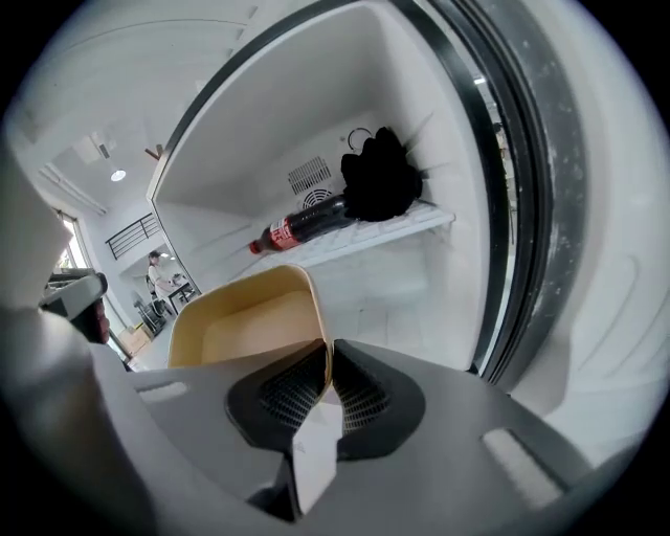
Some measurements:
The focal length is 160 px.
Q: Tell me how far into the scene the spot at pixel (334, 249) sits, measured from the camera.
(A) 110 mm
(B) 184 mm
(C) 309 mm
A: B
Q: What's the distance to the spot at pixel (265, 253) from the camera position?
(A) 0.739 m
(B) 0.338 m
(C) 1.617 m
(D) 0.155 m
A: B
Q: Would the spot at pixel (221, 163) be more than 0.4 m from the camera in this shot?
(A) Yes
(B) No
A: B
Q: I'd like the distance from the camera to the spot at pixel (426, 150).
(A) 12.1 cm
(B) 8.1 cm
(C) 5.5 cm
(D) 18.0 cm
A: A
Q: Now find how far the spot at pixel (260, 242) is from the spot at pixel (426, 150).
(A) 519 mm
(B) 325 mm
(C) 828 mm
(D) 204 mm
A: B
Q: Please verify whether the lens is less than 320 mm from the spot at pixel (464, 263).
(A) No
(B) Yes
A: B
